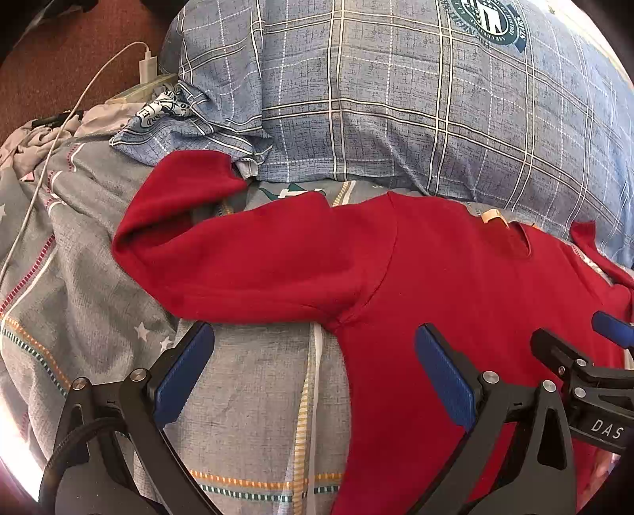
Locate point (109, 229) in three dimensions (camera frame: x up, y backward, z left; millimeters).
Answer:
(26, -158, 177)

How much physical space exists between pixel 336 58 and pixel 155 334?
1.248 ft

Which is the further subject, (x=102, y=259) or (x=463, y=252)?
(x=463, y=252)

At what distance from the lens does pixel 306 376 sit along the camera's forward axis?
13.8cm

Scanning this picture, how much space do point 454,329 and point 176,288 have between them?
20.9cm

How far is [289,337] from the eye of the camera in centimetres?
17.1

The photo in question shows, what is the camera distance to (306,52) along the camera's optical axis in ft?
0.821

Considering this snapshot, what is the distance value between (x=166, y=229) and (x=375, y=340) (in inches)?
7.83

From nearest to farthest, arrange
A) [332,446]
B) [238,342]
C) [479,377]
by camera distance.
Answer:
[479,377], [332,446], [238,342]

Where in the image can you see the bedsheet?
(99,285)

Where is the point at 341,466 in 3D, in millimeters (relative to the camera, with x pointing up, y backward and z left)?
(-124, -107, -17)

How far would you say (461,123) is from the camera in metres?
0.246

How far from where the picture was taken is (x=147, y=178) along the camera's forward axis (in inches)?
7.61

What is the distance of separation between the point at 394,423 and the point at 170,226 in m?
0.240

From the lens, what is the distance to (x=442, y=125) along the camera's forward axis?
256 mm

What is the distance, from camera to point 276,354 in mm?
161

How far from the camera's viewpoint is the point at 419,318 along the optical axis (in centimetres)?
16.0

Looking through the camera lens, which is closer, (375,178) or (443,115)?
(443,115)
